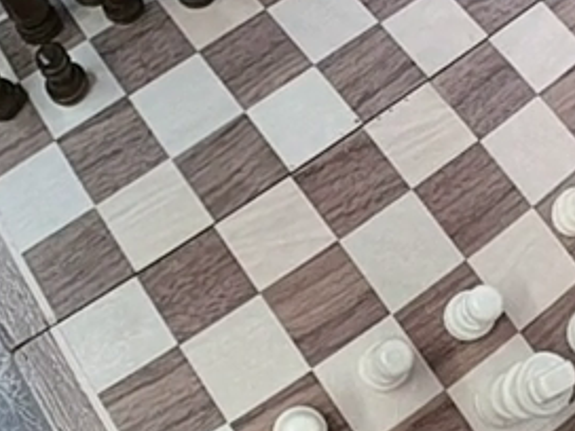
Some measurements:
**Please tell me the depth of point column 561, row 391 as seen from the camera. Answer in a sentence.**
Point column 561, row 391 lies at roughly 16.9 cm from the camera.

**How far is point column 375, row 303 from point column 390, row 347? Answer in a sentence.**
The actual distance between point column 375, row 303 and point column 390, row 347 is close to 2.6 cm.

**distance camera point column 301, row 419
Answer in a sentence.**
The distance from the camera to point column 301, row 419 is 21.6 cm.

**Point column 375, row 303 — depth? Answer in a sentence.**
The scene depth at point column 375, row 303 is 23.1 cm.

